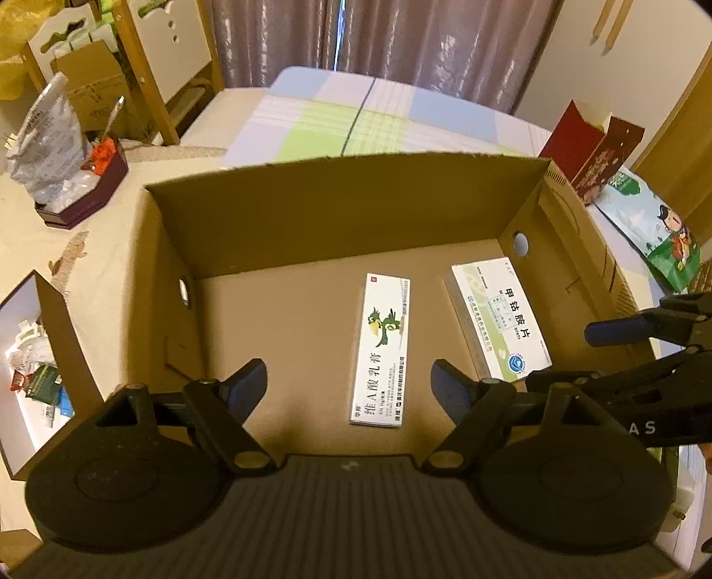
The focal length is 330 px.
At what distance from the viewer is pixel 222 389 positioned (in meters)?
0.107

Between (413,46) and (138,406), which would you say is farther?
(413,46)

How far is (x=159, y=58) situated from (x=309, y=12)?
0.709m

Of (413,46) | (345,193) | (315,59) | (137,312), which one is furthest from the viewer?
(315,59)

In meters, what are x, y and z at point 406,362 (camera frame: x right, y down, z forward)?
(0.050, 0.069, 0.280)

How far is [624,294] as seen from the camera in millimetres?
190

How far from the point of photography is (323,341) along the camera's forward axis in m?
0.283

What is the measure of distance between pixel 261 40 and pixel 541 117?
120.2 cm

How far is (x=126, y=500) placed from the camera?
40 millimetres

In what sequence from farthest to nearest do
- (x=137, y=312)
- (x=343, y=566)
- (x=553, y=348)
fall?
(x=553, y=348)
(x=137, y=312)
(x=343, y=566)

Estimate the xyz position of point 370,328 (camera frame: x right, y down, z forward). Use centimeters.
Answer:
(1.7, 3.7, 26.5)

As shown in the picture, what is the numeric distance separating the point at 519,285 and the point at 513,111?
1.356m

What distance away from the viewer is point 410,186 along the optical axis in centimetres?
24.8

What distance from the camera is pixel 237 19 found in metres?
1.025

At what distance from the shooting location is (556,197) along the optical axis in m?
0.245

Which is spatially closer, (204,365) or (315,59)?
(204,365)

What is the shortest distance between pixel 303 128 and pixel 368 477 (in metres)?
0.437

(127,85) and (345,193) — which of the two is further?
(127,85)

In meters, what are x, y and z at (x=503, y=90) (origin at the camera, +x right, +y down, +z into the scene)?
(0.674, -0.842, 1.155)

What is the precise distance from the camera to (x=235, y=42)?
112.7 centimetres

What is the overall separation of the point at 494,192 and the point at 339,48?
126.8cm

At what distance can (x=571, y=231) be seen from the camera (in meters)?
0.236

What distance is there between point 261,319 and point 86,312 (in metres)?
0.533
